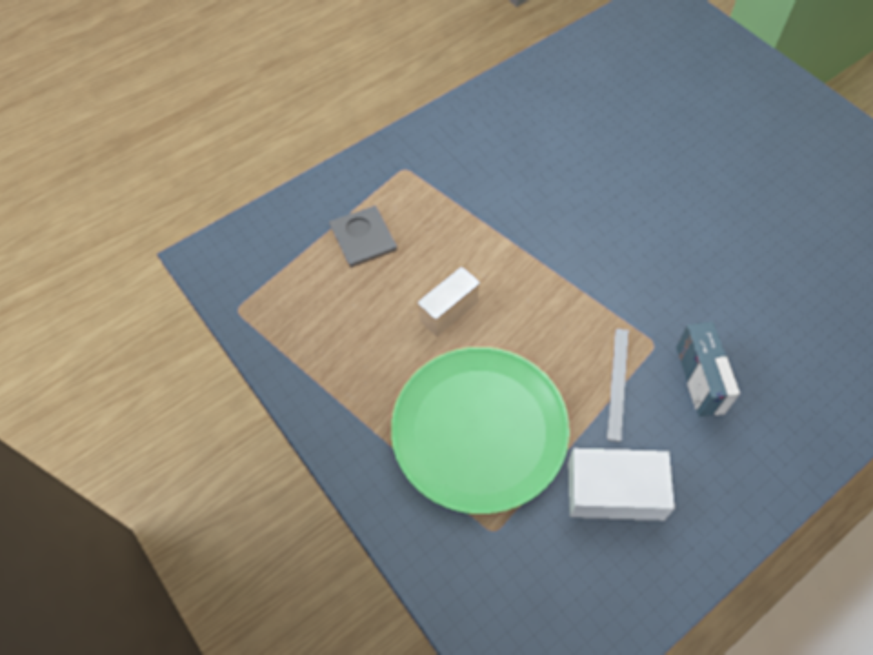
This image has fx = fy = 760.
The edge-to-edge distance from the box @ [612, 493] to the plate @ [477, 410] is 0.6 cm.
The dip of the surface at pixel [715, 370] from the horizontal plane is 1°.
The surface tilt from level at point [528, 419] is 0°.
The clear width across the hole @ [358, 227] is 3.0 cm.
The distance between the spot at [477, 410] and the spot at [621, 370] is 16.3 cm.
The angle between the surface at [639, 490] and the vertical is 90°.
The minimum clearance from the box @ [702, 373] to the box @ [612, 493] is 7.2 cm.
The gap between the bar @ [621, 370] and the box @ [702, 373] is 5.4 cm.
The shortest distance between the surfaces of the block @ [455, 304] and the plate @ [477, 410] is 3.0 cm.
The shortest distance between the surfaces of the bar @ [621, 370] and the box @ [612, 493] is 2.4 cm.
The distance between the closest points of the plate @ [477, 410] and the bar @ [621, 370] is 4.3 cm.
